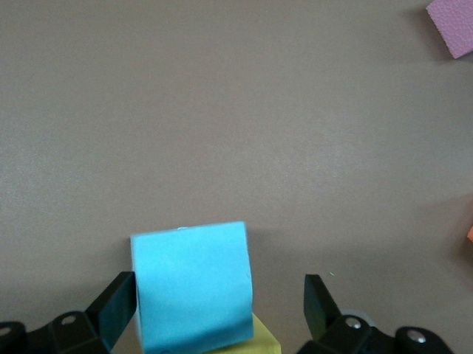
If a fog effect that thickens with distance were added to this image, which of the pink block at (x=452, y=15) or the yellow block at (x=263, y=343) would stay more clearly visible?
[1] the pink block [2] the yellow block
Answer:
[2] the yellow block
If a finger tracing straight across the picture must touch the pink block at (x=452, y=15) before the yellow block at (x=263, y=343), does it start from the left or right?
[1] right [2] left
Answer:
[1] right
To swap the pink block at (x=452, y=15) and the yellow block at (x=263, y=343), which way should someone at the camera slide the yellow block at (x=263, y=343), left or right?
[1] right [2] left
Answer:
[1] right
If this scene were split into depth-ordered layers for compositing, would the layer for the pink block at (x=452, y=15) sit below the layer for the light blue block at (x=193, y=271)?
[1] no [2] yes
Answer:
[2] yes
